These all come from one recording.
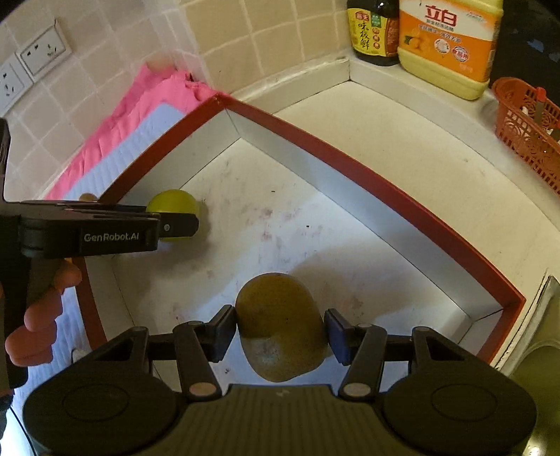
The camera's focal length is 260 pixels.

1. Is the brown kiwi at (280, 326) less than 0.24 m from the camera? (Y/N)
Y
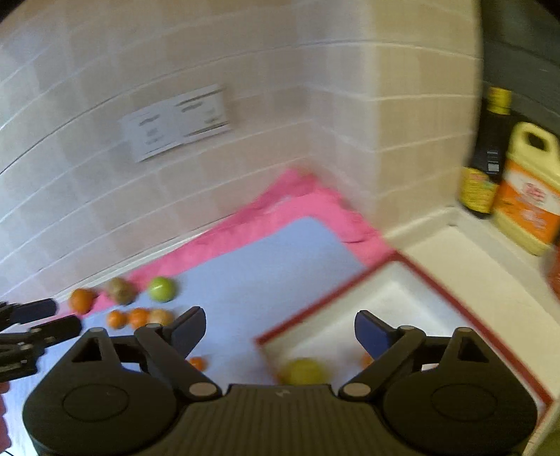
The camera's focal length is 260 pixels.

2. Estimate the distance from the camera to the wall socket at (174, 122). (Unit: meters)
The estimated depth of the wall socket at (174, 122) from the camera is 0.382 m.
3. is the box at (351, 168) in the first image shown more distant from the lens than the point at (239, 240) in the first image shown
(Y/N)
N
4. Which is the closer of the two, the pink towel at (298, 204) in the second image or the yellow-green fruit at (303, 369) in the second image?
Looking at the pink towel at (298, 204) in the second image and the yellow-green fruit at (303, 369) in the second image, what sits nearer the lens is the yellow-green fruit.
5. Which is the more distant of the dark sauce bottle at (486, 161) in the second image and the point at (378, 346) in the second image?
Checking the dark sauce bottle at (486, 161) in the second image against the point at (378, 346) in the second image, the farther from the camera turns out to be the dark sauce bottle at (486, 161) in the second image.
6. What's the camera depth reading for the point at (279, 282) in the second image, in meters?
Along the camera's viewing axis, the point at (279, 282) in the second image is 0.417 m out.
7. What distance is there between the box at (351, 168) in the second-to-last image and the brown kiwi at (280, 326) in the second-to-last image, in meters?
The straight-line distance between the box at (351, 168) in the second-to-last image and the brown kiwi at (280, 326) in the second-to-last image is 0.105 m.
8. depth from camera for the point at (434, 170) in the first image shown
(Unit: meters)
The point at (434, 170) in the first image shown has a depth from the camera of 0.277 m.
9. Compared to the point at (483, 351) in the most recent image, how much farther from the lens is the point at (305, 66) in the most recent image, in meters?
The distance from the camera to the point at (305, 66) in the most recent image exceeds that to the point at (483, 351) in the most recent image by 0.335 m.
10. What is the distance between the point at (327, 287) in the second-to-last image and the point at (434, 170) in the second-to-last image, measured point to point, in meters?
The actual distance between the point at (327, 287) in the second-to-last image and the point at (434, 170) in the second-to-last image is close to 0.212 m.
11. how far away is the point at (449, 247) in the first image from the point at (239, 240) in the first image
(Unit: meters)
Taking depth into account, the point at (239, 240) in the first image and the point at (449, 247) in the first image are 0.165 m apart.
